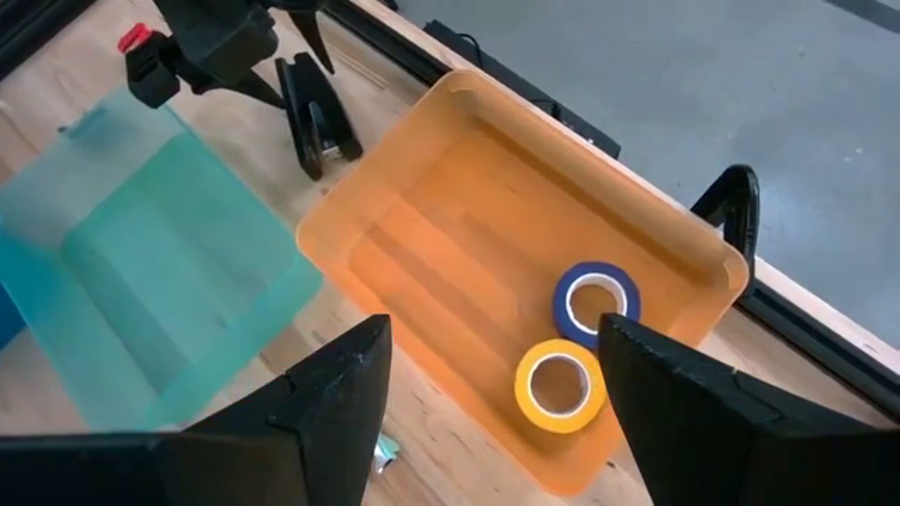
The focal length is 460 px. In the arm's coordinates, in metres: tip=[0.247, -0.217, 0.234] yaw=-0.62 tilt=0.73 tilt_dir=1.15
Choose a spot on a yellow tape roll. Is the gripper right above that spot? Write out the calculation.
Yellow tape roll: at (558, 383)
Spot straight below the gripper: (530, 389)
Offset right in the picture ≈ 0.020 m
Offset up in the picture ≈ 0.006 m
Picture right, in the arm's axes = (cos(yaw), sin(yaw)) = (cos(-0.62), sin(-0.62)) = (0.814, -0.581)
Picture up, in the arm's axes = (-sin(yaw), cos(yaw)) = (0.581, 0.814)
Move = offset right · picture right + offset up · picture up = 0.020 · (0.814, -0.581) + 0.006 · (0.581, 0.814) = (0.020, -0.007) m
New position = tip + move = (0.247, -0.217) + (0.020, -0.007) = (0.267, -0.224) m
Length of the move = √(0.020² + (-0.007)²) = 0.021 m
Lined up (within 0.02 m)? 0.021 ≥ 0.02, so no
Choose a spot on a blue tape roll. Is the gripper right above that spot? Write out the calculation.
Blue tape roll: at (594, 298)
Spot straight below the gripper: (530, 389)
Offset right in the picture ≈ 0.051 m
Offset up in the picture ≈ 0.068 m
Picture right, in the arm's axes = (cos(yaw), sin(yaw)) = (cos(-0.62), sin(-0.62)) = (0.814, -0.581)
Picture up, in the arm's axes = (-sin(yaw), cos(yaw)) = (0.581, 0.814)
Move = offset right · picture right + offset up · picture up = 0.051 · (0.814, -0.581) + 0.068 · (0.581, 0.814) = (0.081, 0.026) m
New position = tip + move = (0.247, -0.217) + (0.081, 0.026) = (0.328, -0.191) m
Length of the move = √(0.081² + 0.026²) = 0.085 m
Lined up (within 0.02 m)? 0.085 ≥ 0.02, so no
